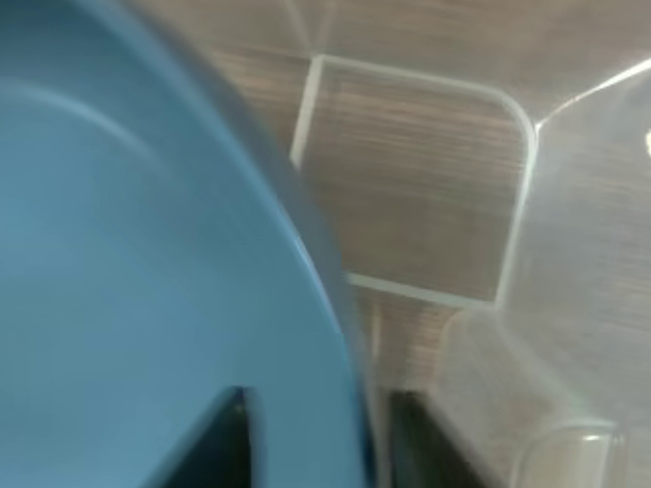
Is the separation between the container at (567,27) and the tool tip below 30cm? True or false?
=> True
